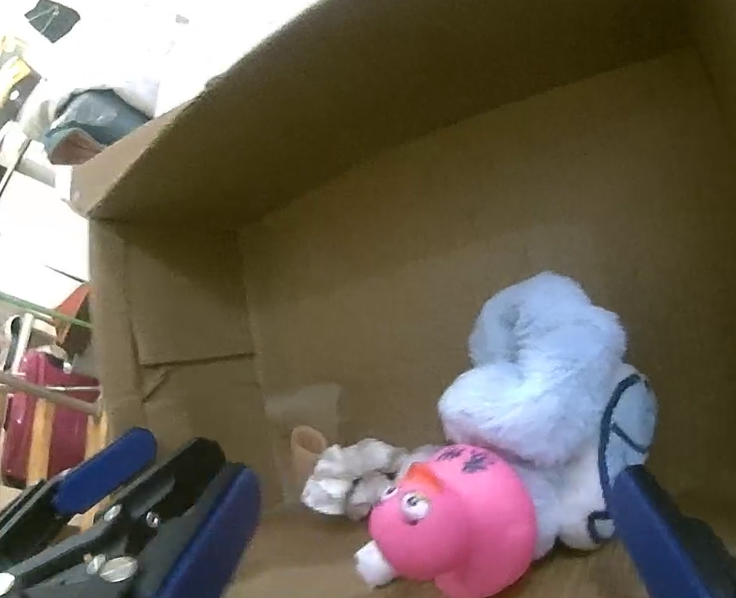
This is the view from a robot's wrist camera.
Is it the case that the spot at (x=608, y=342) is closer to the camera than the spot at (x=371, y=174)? yes
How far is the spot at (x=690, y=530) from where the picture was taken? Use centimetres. 6.8 cm
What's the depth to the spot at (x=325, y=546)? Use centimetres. 19.3 cm
